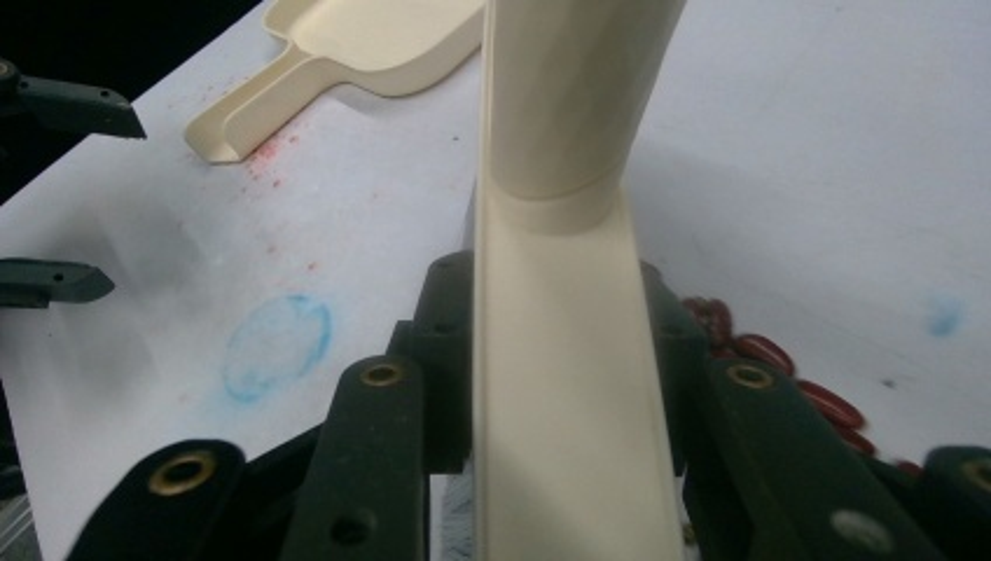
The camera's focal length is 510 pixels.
Let me know the length of the dustpan handle near (241, 120).
A. 84 mm
B. 30 mm
C. 50 mm
D. 140 mm
Answer: A
How wide does the hand have to open to take the dustpan handle near (241, 120)?
A. 30 mm
B. 65 mm
C. 140 mm
Answer: A
Could you estimate how far the dustpan handle near (241, 120) is from the camera?
A. 1129 mm
B. 266 mm
C. 698 mm
D. 431 mm
Answer: B
